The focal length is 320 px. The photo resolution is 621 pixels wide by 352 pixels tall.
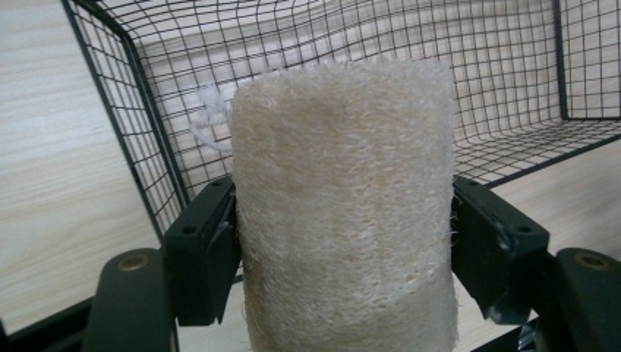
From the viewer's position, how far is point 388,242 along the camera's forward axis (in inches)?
2.69

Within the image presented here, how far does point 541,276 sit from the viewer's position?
66mm

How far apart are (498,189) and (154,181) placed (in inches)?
12.04

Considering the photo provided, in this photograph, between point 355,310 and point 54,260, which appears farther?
point 54,260

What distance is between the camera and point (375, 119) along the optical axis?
63 millimetres

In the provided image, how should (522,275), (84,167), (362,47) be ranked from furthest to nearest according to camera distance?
(362,47) > (84,167) > (522,275)

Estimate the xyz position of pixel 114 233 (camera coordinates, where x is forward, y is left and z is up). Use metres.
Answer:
(0.219, 0.136, -0.040)

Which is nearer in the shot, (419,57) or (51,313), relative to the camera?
(51,313)

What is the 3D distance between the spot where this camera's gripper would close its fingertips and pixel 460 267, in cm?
4.5

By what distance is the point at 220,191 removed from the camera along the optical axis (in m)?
0.09

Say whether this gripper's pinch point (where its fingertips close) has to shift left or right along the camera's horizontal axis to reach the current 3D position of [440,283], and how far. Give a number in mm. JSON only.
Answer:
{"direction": "right", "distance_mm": 21}

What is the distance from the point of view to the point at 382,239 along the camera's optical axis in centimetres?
6.8

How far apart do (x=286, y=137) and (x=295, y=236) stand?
22 mm

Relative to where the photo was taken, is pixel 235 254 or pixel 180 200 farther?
pixel 180 200

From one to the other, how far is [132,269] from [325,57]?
214 millimetres

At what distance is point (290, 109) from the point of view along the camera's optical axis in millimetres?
64

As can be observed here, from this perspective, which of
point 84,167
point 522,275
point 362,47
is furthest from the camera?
point 362,47

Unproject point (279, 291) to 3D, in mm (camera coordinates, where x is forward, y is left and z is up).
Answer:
(74, 7, -27)

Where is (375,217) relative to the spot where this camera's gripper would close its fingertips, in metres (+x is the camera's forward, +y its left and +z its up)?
(-0.046, -0.004, -0.001)

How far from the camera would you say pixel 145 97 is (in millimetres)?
208

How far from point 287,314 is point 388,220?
32 mm

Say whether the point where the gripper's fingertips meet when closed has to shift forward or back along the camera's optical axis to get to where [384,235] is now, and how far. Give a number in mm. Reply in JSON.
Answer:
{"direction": "back", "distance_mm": 45}

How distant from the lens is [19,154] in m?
0.20

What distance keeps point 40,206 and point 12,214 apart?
16mm

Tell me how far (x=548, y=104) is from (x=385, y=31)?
18.9cm

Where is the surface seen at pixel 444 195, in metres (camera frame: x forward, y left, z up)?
(0.074, -0.031, -0.005)

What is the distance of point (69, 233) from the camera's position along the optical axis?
211 millimetres
